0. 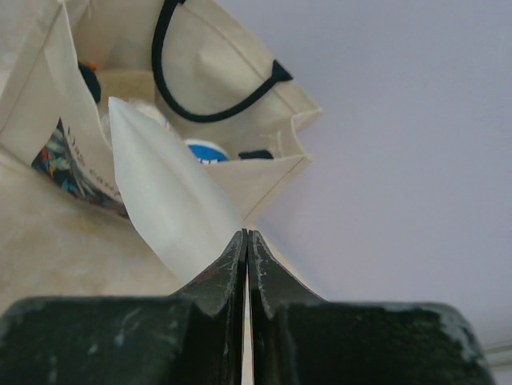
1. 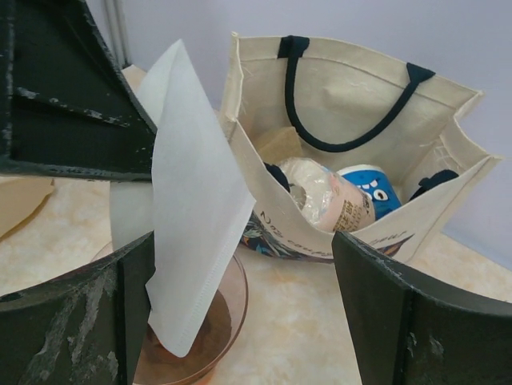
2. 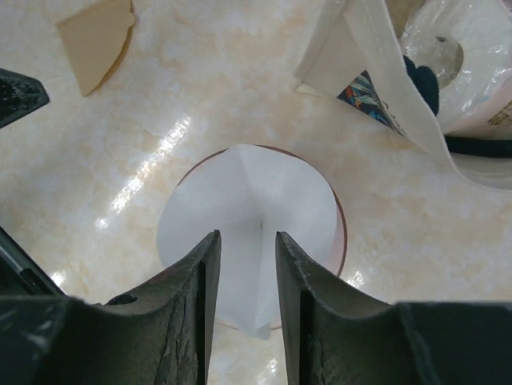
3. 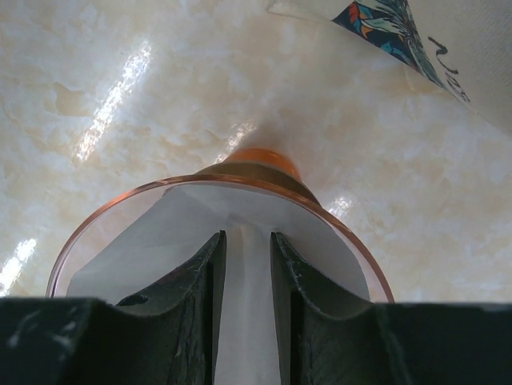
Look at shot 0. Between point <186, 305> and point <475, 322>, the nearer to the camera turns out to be point <186, 305>.
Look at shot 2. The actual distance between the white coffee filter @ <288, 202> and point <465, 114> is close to 16.7 cm.
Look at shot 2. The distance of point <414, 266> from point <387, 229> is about 5.6 cm.
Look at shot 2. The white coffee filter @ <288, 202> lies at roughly 18.1 cm from the camera.
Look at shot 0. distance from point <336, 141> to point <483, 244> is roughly 26.4 cm
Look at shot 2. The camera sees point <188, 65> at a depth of 42.1 cm.
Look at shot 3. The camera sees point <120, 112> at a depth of 29.8 cm.
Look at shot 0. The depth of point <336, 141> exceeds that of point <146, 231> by 32.1 cm.
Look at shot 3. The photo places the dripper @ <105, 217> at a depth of 8.7 cm.
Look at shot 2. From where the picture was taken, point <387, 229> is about 38.7 cm away.
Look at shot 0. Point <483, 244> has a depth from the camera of 45.8 cm.
